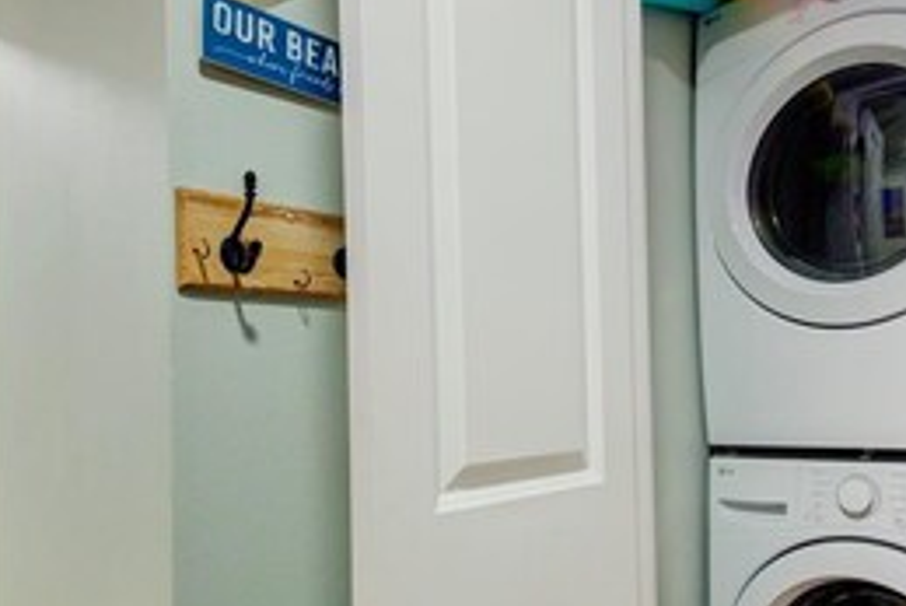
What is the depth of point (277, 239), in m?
0.97
